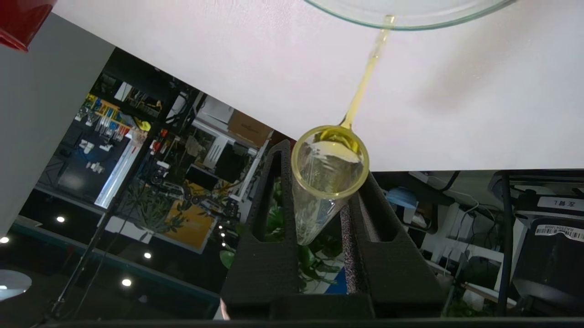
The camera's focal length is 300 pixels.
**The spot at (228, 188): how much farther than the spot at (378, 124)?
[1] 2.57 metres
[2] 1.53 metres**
[1] 2.57 metres

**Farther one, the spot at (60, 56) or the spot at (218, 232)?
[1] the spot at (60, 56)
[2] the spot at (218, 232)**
[2] the spot at (218, 232)

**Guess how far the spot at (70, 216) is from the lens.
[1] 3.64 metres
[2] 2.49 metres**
[1] 3.64 metres

